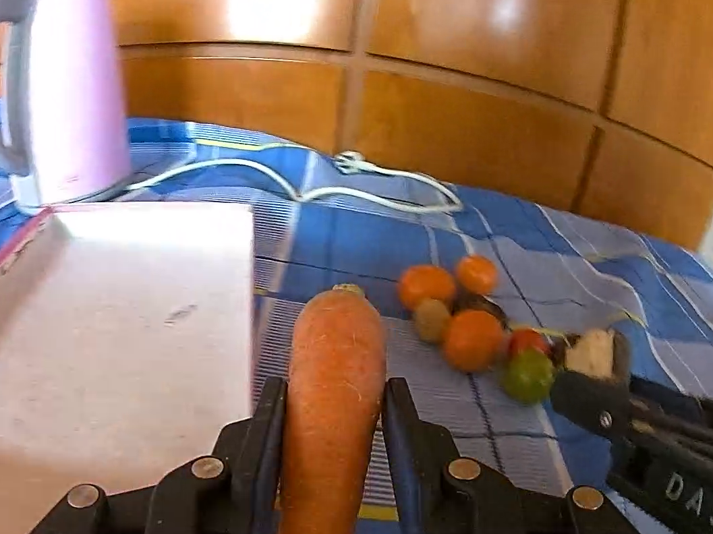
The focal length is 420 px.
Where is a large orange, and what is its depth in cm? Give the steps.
Location: (473, 338)
Edge pixels: (461, 371), (484, 310)
Size in the image = √((484 − 461)² + (371 − 310)²) = 65 px
Real size ≈ 4.0 cm
Depth = focal length × real size ÷ size in the image = 420 × 4.0 ÷ 65 = 25.8 cm
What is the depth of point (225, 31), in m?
0.471
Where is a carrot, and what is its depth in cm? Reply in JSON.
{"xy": [338, 338], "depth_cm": 11.9}
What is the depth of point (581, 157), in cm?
55.6
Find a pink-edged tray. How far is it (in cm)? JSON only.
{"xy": [94, 352], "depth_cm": 20.8}
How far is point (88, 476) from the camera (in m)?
0.144
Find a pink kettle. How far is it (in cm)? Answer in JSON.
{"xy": [61, 143], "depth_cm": 32.0}
